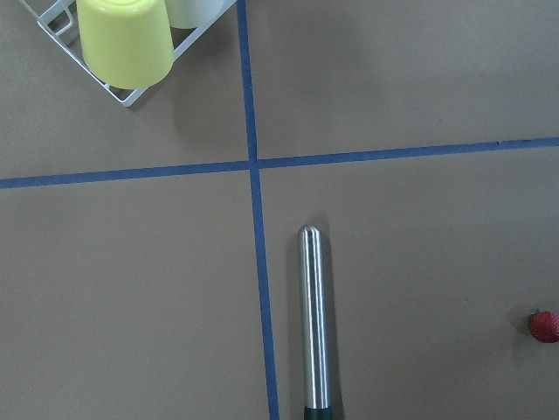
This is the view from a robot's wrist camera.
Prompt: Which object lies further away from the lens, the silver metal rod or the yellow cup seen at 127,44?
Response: The silver metal rod.

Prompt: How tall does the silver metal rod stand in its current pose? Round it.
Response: 0.02 meters.

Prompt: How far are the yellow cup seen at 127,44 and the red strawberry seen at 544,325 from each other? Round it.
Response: 0.45 meters.

